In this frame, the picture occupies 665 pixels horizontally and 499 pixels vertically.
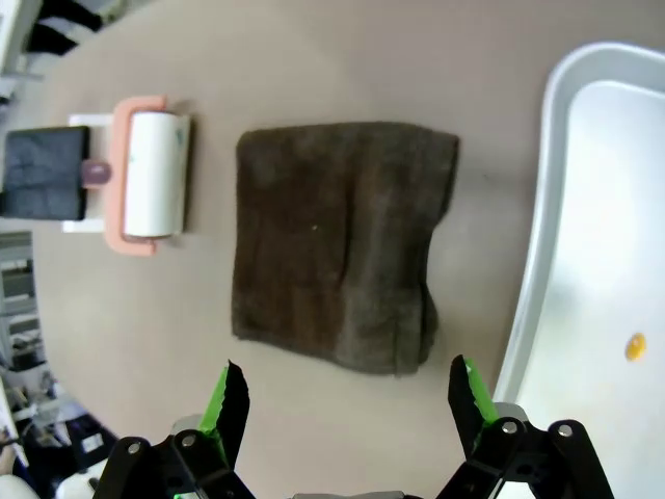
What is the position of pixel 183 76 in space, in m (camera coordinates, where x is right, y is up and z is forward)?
(-0.144, 0.174, 0.321)

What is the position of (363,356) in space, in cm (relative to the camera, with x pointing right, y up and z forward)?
(2.0, -6.5, 24.1)

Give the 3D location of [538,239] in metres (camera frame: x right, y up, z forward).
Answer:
(0.108, 0.008, 0.177)

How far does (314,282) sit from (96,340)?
15.04 inches

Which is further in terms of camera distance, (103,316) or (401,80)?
(103,316)

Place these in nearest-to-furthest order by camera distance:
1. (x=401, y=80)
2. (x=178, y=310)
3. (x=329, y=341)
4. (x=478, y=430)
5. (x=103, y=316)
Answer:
(x=478, y=430)
(x=401, y=80)
(x=329, y=341)
(x=178, y=310)
(x=103, y=316)

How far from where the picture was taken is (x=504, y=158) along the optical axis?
0.673 ft

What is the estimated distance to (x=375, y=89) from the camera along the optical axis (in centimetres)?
23.8

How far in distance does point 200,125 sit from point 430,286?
240 mm

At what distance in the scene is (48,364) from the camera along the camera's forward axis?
23.11 inches

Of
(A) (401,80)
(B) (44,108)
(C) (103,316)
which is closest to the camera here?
(A) (401,80)

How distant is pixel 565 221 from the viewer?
18.9 cm

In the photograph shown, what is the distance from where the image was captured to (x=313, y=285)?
0.264 metres

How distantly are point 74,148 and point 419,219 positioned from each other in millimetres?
284

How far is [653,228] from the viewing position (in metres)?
0.164

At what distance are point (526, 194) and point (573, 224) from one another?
33mm

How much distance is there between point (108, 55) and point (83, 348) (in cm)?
42.1

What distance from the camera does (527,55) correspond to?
189mm

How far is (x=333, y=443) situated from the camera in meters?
0.283

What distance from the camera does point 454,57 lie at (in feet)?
0.691

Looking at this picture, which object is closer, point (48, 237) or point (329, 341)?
point (329, 341)

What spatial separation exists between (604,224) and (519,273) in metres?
0.061

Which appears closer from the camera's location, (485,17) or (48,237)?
(485,17)
